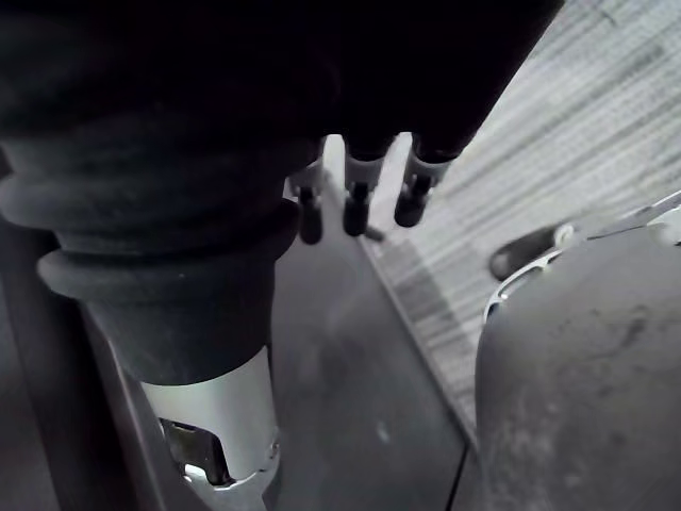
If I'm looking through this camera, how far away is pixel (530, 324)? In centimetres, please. 8.1
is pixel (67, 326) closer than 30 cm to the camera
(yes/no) Yes
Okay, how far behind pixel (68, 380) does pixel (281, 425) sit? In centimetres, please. 7.5
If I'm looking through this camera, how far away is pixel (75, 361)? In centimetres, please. 13.5
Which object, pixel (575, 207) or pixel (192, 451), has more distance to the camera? pixel (575, 207)
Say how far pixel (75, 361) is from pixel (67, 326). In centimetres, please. 1.6
